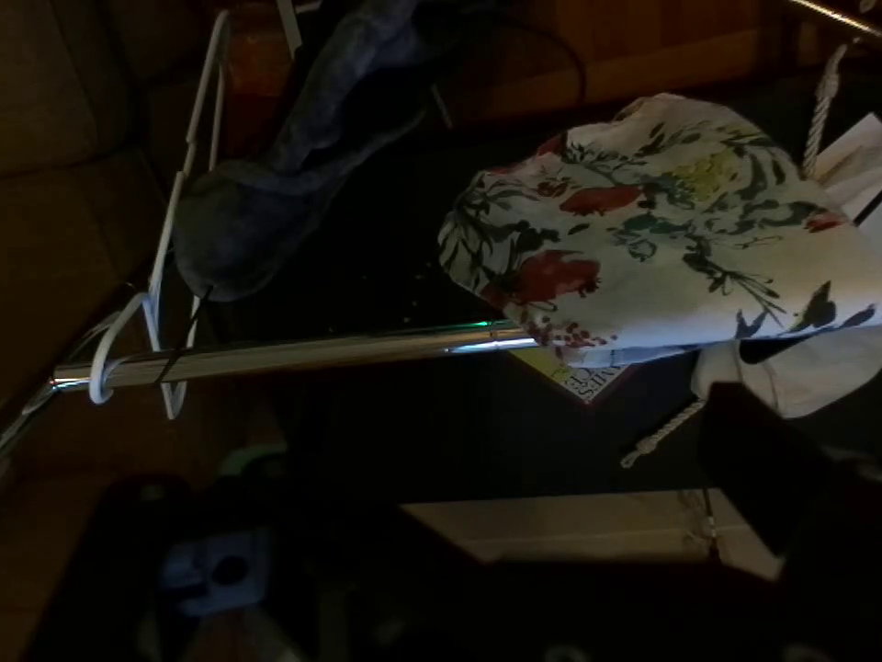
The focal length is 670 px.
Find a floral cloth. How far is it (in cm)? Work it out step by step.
Location: (673, 239)
Edges: (438, 262), (829, 199)
Size in the image = √((829 - 438)² + (262 - 199)²) = 396 px
Real size ≈ 25.9 cm
Depth = focal length × real size / size in the image = 670 × 25.9 / 396 = 43.8 cm
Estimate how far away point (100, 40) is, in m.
0.828
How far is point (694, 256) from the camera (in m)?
0.381
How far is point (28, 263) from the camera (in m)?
0.902
